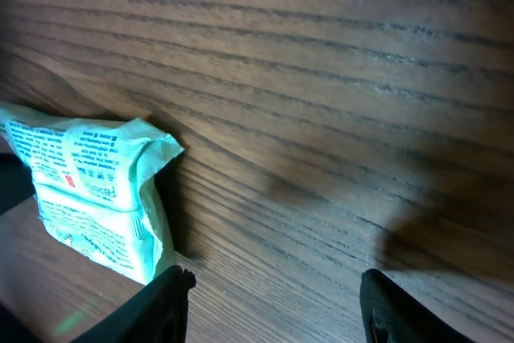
Input: Horizontal and vertical move so the jaws point at the bag located at (95, 160)? (in m)
Output: 0.068 meters to the left and 0.028 meters up in the tool frame.
